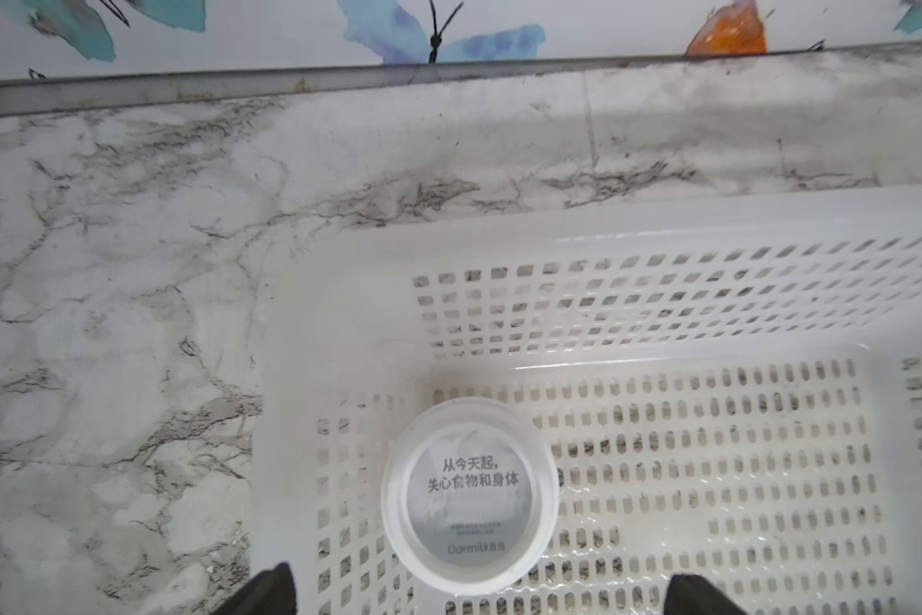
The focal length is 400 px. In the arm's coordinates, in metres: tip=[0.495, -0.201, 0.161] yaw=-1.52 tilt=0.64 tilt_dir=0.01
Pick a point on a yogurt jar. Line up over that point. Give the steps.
Yogurt jar: pixel (469, 495)
Spot straight below the gripper: (472, 535)
Gap right in the picture ~ -0.001 m
Gap up in the picture ~ 0.013 m
Picture right, in the arm's axes = (cos(yaw), sin(yaw)) = (cos(-1.52), sin(-1.52)) = (0.051, -0.999)
Picture up, in the arm's axes = (-sin(yaw), cos(yaw)) = (0.999, 0.051)
Move = gap right * picture right + gap up * picture up = -0.001 * (0.051, -0.999) + 0.013 * (0.999, 0.051) = (0.013, 0.002) m
Goal = tip + move = (0.495, -0.201) + (0.013, 0.002) = (0.508, -0.199) m
Distance to move = sqrt(0.013**2 + 0.002**2) = 0.013 m
Lined up before moving (within 0.02 m)? 0.013 < 0.02, so yes
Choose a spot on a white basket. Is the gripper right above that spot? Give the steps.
White basket: pixel (771, 366)
Spot straight below the gripper: (472, 535)
Gap right in the picture ~ 0.180 m
Gap up in the picture ~ 0.072 m
Picture right, in the arm's axes = (cos(yaw), sin(yaw)) = (cos(-1.52), sin(-1.52)) = (0.051, -0.999)
Picture up, in the arm's axes = (-sin(yaw), cos(yaw)) = (0.999, 0.051)
Move = gap right * picture right + gap up * picture up = 0.180 * (0.051, -0.999) + 0.072 * (0.999, 0.051) = (0.081, -0.176) m
Goal = tip + move = (0.495, -0.201) + (0.081, -0.176) = (0.576, -0.377) m
Distance to move = sqrt(0.081**2 + (-0.176)**2) = 0.194 m
Lined up (within 0.02 m)? 0.194 >= 0.02, so no
